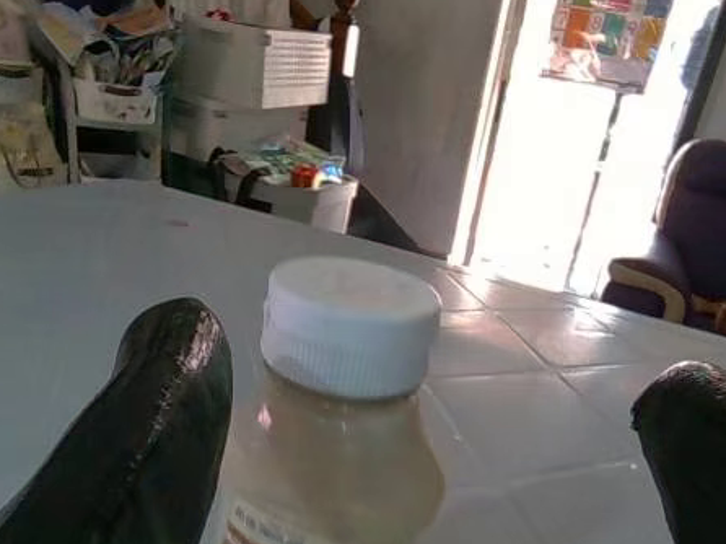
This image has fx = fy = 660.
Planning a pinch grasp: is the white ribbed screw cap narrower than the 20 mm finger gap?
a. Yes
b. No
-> b.
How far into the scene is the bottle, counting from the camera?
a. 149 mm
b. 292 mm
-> a.
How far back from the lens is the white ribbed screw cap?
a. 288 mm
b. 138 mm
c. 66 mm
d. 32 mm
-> b.
